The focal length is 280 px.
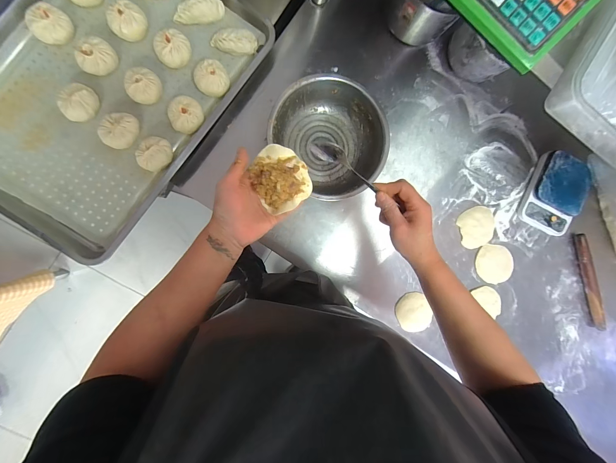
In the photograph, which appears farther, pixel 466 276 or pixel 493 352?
pixel 466 276

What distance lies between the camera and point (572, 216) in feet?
2.220

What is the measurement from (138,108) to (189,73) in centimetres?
12.5

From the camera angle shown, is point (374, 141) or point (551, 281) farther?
point (551, 281)

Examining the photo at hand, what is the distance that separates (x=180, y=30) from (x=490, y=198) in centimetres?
78.3

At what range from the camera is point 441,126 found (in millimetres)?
667

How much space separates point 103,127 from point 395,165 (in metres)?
0.594

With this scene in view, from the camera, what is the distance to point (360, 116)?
0.610 meters

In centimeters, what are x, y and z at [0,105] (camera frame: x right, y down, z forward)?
(-57.7, -23.5, 53.3)

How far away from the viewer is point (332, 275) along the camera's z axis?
2.135 ft

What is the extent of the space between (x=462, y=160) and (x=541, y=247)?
1.001 feet

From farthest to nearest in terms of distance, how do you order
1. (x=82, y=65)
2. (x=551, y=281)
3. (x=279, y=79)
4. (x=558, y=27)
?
(x=551, y=281) → (x=279, y=79) → (x=82, y=65) → (x=558, y=27)

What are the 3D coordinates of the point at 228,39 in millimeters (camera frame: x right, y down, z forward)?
(-155, -375, 555)

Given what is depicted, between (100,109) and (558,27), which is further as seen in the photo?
(100,109)

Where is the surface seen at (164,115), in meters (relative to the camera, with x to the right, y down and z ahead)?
(-0.291, -0.235, 0.576)

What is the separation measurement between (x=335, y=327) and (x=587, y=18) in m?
0.579

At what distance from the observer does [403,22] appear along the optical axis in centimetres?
59.0

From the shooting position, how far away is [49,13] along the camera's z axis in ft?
1.663

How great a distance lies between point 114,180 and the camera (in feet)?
1.867

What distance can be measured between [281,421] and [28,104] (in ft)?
2.367

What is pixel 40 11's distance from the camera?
50.3cm

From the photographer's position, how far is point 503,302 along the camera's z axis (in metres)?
0.708

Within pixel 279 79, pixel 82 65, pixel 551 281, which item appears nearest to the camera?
pixel 82 65
